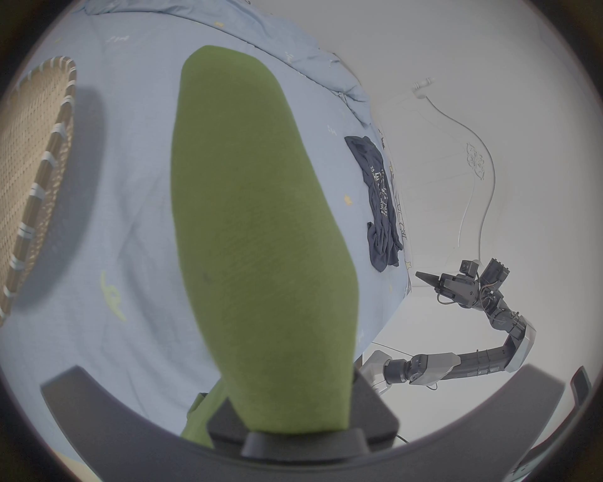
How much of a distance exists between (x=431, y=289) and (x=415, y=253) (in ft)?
0.77

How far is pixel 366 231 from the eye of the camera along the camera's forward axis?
515 mm

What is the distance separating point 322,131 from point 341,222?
27.3cm

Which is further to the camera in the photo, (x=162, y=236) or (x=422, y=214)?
(x=422, y=214)

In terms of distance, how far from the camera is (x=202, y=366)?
146mm

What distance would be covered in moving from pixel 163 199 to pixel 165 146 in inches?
2.87

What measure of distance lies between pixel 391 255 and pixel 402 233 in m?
0.34

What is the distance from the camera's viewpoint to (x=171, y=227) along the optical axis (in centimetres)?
15.1

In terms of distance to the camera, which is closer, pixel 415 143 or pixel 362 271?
pixel 362 271

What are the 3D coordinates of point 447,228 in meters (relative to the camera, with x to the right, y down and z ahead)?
(0.819, -0.070, 0.720)

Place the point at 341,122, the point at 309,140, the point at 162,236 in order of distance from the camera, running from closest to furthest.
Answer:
1. the point at 162,236
2. the point at 309,140
3. the point at 341,122

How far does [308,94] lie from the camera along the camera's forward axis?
1.325ft

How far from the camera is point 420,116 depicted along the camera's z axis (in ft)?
2.50

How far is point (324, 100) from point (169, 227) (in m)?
0.64

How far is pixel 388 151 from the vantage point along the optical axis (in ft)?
3.17

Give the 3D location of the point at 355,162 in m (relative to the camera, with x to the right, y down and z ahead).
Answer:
(0.200, -0.291, 0.550)

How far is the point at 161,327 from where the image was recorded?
12.7cm

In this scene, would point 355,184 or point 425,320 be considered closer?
point 355,184

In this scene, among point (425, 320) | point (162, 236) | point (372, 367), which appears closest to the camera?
point (162, 236)

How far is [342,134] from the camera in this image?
20.19 inches

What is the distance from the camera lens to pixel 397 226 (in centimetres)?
83.9

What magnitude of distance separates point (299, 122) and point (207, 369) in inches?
19.90

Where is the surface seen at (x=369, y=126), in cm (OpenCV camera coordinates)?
(42.1, -70.5, 83.2)
